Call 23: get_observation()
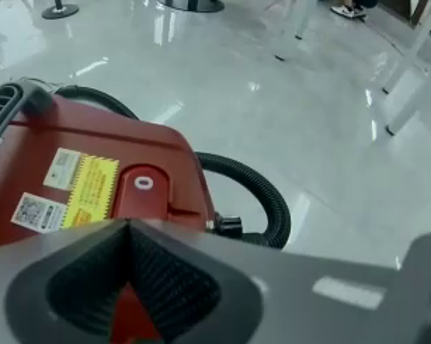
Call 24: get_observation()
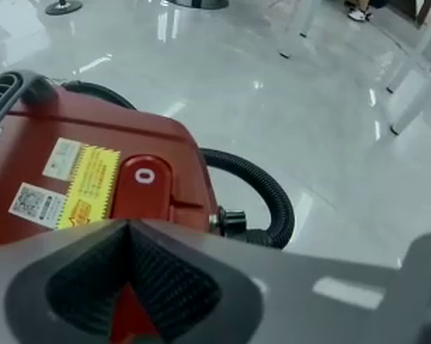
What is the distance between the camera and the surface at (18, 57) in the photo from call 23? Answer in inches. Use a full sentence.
The camera is separated from the surface at (18, 57) in the photo from call 23 by 24.8 inches.

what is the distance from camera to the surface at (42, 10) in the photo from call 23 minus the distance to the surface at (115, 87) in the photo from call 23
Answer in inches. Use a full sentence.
Along the optical axis, the surface at (42, 10) in the photo from call 23 is offset behind the surface at (115, 87) in the photo from call 23 by 8.5 inches.

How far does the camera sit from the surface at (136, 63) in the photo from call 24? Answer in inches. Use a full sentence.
The distance from the camera to the surface at (136, 63) in the photo from call 24 is 30.7 inches.

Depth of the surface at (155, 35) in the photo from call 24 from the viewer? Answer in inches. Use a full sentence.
As far as I can tell, the surface at (155, 35) in the photo from call 24 is 36.9 inches from the camera.

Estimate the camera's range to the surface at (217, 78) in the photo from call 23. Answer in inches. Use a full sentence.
Relative to the camera, the surface at (217, 78) in the photo from call 23 sits at a depth of 34.9 inches.

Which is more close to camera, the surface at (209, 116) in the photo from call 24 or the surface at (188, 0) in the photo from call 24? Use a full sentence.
Looking at the surface at (209, 116) in the photo from call 24 and the surface at (188, 0) in the photo from call 24, the camera sits closer to the surface at (209, 116) in the photo from call 24.

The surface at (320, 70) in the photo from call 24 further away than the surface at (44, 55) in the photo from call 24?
Yep

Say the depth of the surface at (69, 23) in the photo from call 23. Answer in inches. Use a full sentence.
In camera coordinates, the surface at (69, 23) in the photo from call 23 has a depth of 34.6 inches.

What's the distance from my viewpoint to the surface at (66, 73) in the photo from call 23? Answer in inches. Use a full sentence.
As far as I can tell, the surface at (66, 73) in the photo from call 23 is 26.1 inches from the camera.

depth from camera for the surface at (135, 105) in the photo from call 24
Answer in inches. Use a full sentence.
The estimated depth of the surface at (135, 105) in the photo from call 24 from the camera is 26.1 inches.

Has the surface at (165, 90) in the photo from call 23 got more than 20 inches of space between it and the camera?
Yep

